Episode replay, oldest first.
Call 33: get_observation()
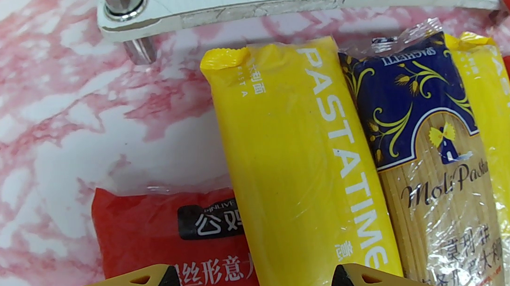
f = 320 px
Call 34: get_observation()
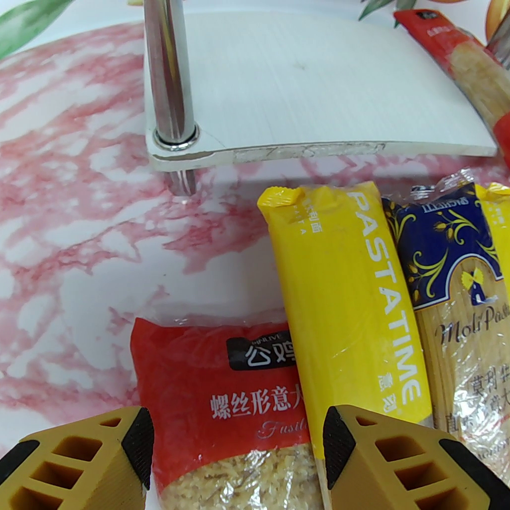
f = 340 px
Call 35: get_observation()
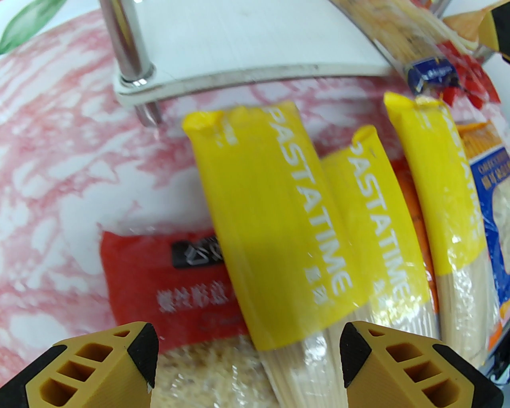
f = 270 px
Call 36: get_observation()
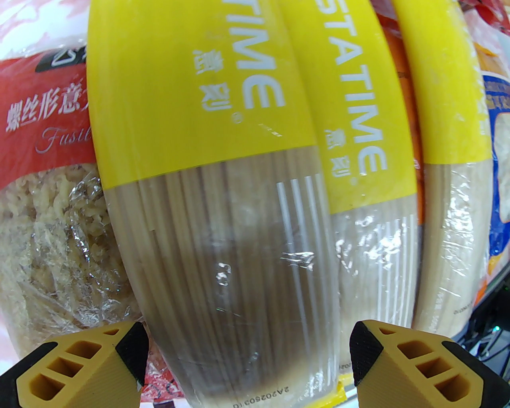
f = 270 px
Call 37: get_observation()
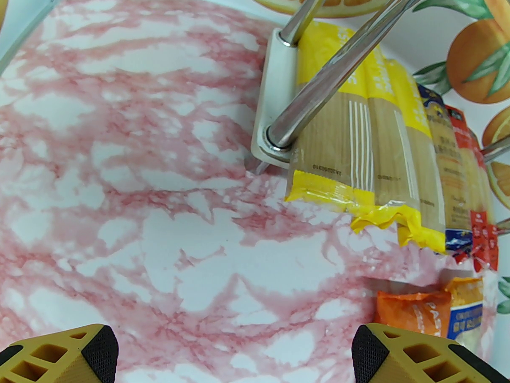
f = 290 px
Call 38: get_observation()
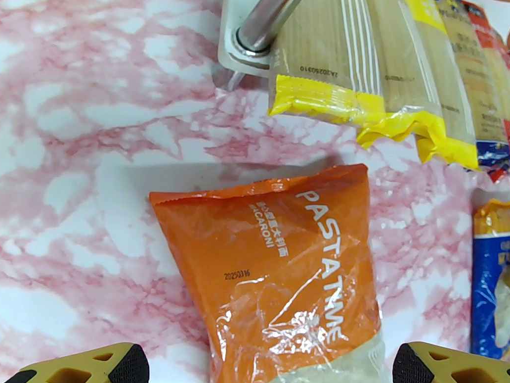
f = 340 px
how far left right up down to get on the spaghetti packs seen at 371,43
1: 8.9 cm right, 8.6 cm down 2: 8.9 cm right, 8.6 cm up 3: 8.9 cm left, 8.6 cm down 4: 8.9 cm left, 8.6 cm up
2
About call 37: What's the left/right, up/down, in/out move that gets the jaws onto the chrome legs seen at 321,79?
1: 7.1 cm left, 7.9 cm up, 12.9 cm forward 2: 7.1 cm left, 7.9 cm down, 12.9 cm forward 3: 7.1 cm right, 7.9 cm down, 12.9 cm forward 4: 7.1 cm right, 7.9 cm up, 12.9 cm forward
4
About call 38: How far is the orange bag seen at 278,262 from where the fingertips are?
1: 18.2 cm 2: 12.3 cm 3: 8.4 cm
2
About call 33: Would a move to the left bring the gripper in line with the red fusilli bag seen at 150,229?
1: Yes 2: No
1
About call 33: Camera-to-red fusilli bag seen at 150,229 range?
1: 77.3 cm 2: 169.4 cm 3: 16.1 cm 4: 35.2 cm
3
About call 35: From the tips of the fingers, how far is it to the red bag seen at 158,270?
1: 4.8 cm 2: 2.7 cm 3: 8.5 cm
3
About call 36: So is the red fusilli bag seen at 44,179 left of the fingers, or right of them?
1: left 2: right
1
